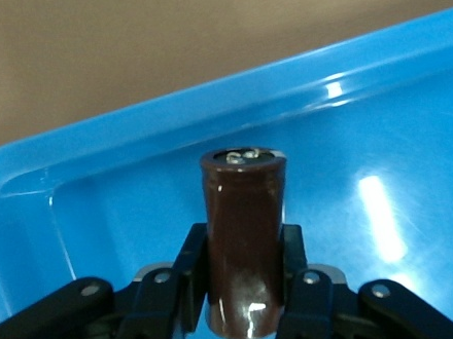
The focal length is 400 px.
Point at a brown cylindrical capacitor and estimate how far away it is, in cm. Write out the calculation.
Location: (243, 178)
Edges: (208, 243), (279, 243)
Apparent size = 279 - 208 = 71 px
Actual size ~ 2.4 cm
Distance from the camera = focal length * actual size / apparent size = 400 * 2.4 / 71 = 13.5 cm
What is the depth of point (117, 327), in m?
0.11
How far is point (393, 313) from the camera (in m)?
0.10
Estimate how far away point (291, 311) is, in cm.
9.6
